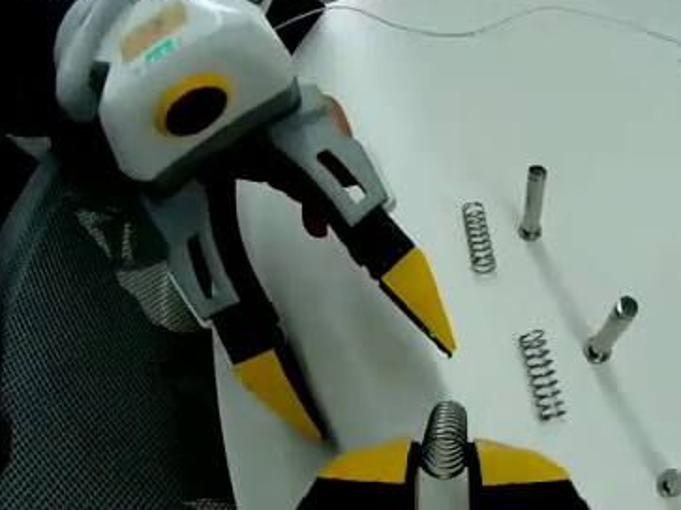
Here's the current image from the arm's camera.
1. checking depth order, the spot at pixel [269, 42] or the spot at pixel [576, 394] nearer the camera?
The spot at pixel [269, 42]
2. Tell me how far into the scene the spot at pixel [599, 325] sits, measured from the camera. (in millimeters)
195 mm
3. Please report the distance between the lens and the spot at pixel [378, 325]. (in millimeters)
243 mm
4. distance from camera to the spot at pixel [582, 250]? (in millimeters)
227 mm
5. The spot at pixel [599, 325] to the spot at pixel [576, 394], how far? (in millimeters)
47 mm
